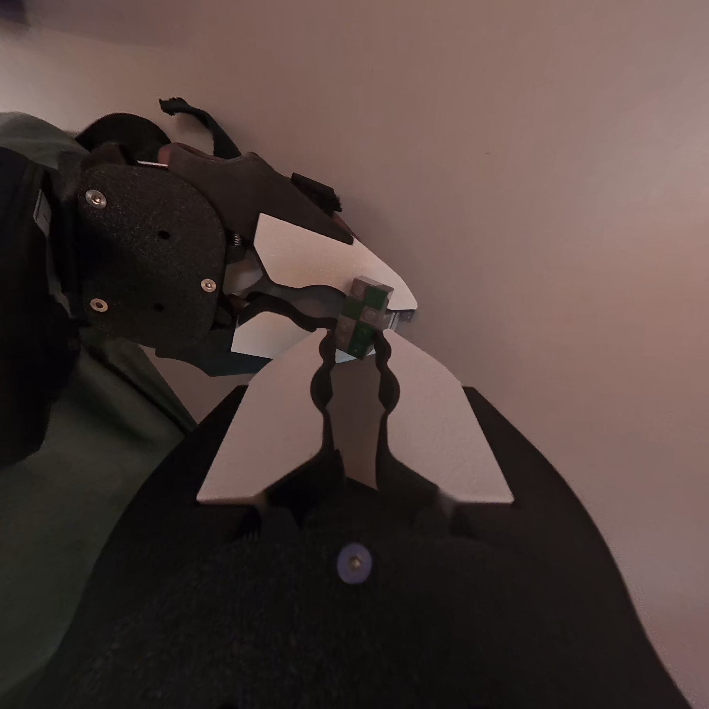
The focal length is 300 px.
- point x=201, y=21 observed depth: 17.7 centimeters
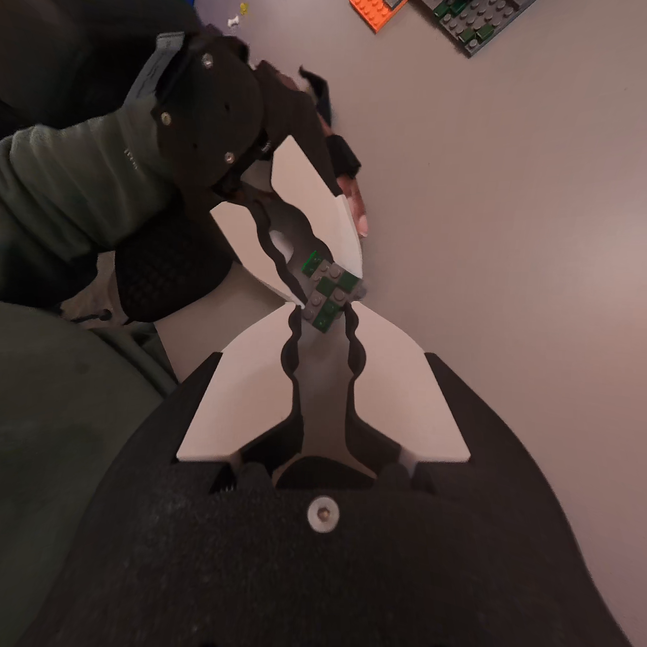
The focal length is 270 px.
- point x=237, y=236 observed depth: 18.4 centimeters
